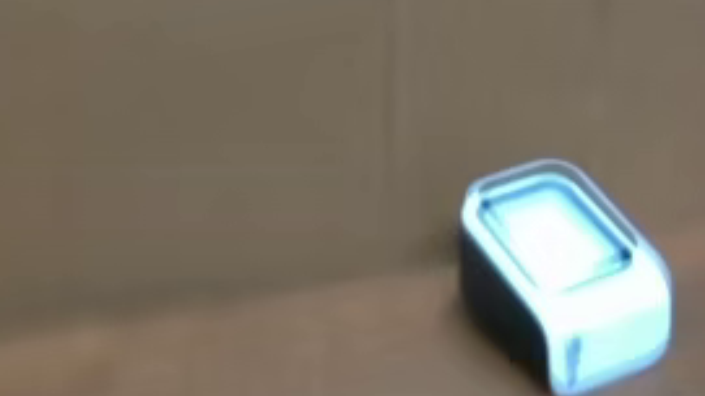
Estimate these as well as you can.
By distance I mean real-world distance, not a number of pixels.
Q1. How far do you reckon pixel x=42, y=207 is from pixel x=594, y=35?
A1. approx. 40.1 centimeters

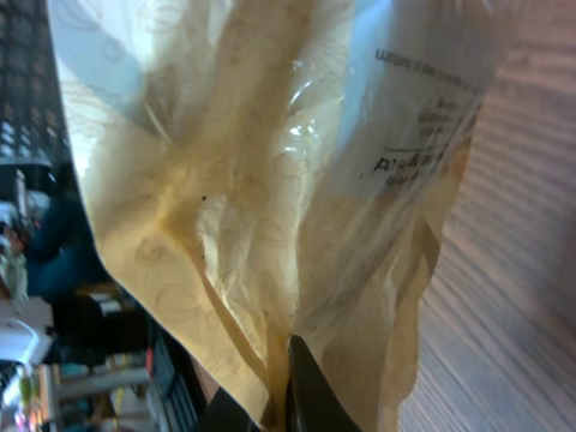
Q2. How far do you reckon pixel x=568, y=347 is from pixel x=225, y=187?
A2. approx. 20.3 centimeters

